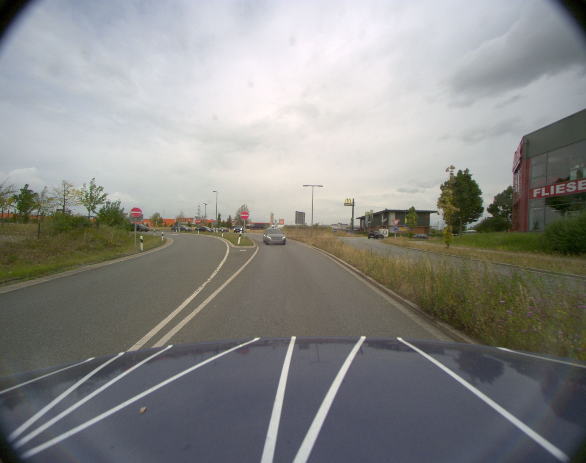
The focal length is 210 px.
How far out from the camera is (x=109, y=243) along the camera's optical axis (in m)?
16.2

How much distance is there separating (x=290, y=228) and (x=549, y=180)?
35.2 meters

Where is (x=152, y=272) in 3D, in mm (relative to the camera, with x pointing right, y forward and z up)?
(-5681, 8243, -1546)

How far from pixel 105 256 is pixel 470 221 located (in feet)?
153

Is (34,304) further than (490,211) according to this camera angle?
No

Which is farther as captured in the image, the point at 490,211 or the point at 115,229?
the point at 490,211

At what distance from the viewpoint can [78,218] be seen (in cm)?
1749

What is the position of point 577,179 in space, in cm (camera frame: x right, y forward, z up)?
(2511, 1821, 478)

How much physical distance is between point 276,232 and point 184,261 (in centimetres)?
1098

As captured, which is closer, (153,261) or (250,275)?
(250,275)

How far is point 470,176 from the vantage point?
2276cm

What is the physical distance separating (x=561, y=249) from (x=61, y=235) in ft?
104

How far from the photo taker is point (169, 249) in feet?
53.7

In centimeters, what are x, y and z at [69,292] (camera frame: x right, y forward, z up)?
(-642, 586, -167)

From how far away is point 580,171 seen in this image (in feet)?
60.8

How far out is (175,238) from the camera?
26867 mm

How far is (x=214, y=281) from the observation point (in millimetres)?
6785

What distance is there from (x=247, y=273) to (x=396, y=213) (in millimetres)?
73045

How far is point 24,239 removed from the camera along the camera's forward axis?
12.8 m

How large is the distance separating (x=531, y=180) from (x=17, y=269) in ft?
135

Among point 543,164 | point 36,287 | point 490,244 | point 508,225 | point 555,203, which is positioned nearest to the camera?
point 36,287

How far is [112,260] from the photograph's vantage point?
1111 cm

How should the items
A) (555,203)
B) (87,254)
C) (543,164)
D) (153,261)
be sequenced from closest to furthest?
(153,261)
(87,254)
(543,164)
(555,203)
